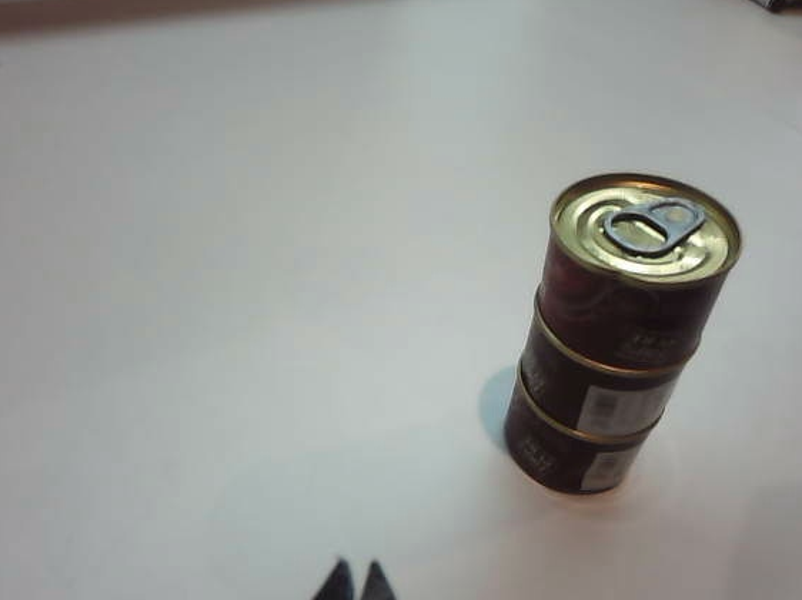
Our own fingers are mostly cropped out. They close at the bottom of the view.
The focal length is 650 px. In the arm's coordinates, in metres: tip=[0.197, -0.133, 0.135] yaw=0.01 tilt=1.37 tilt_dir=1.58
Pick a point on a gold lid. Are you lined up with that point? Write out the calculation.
Gold lid: pixel (654, 230)
Spot straight below the gripper: below the picture
Offset right in the picture ≈ 0.076 m
Offset up in the picture ≈ 0.119 m
Picture right, in the arm's axes = (cos(yaw), sin(yaw)) = (cos(0.01), sin(0.01)) = (1.000, 0.010)
Picture up, in the arm's axes = (-sin(yaw), cos(yaw)) = (-0.010, 1.000)
Move = offset right × picture right + offset up × picture up = 0.076 × (1.000, 0.010) + 0.119 × (-0.010, 1.000) = (0.075, 0.120) m
New position = tip + move = (0.197, -0.133) + (0.075, 0.120) = (0.272, -0.013) m
Length of the move = √(0.075² + 0.120²) = 0.142 m
Lined up (within 0.02 m)? 0.142 ≥ 0.02, so no
